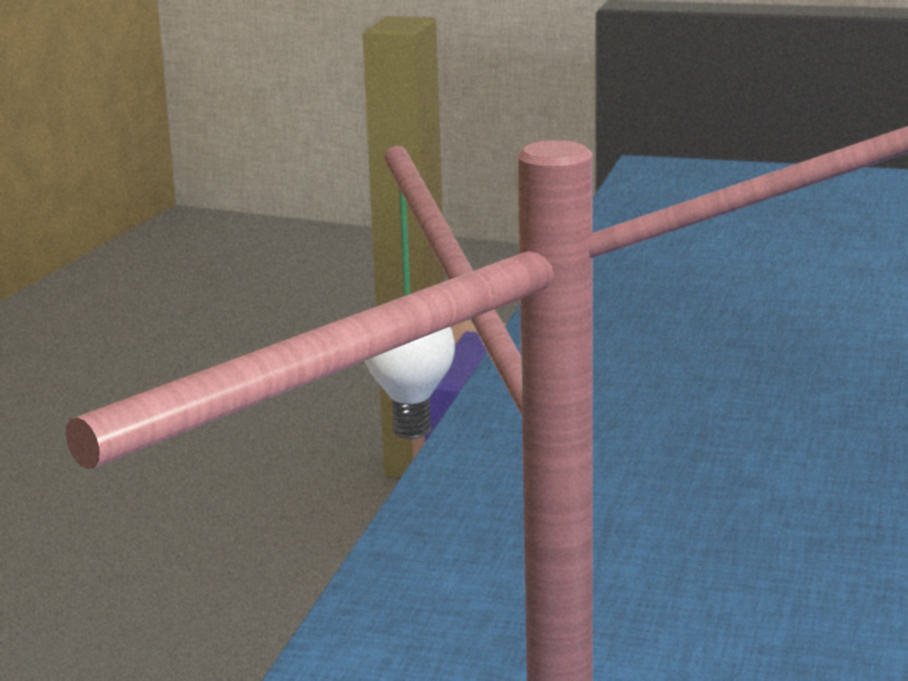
Query: What's the depth to the spot at (148,462)? Use centimetres. No need to be exact. Return JSON.
Result: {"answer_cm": 304}
Query: Is the spot at (808,290) or is the spot at (188,4) the farther one from the camera? Return JSON.
Result: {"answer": "spot at (188,4)"}
Query: Does the spot at (375,369) lie beyond 200 cm of the camera? Return JSON.
Result: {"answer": false}
Query: What depth would a depth sensor at the camera report for the spot at (211,642)? Use centimetres. No need to be exact. Return JSON.
Result: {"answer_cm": 250}
Query: What's the range from the camera to the spot at (247,243)? Use centimetres. No need to be exact. Return JSON.
Result: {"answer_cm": 408}
